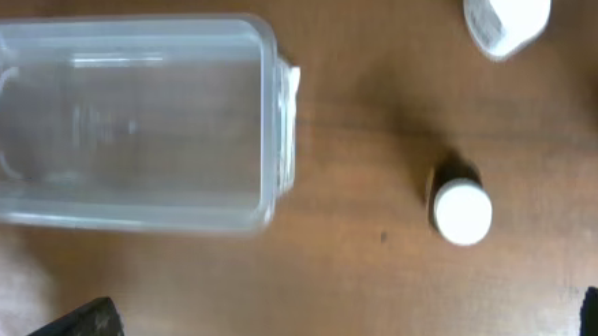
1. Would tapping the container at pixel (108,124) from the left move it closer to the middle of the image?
Yes
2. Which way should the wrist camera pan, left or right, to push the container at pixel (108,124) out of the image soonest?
Right
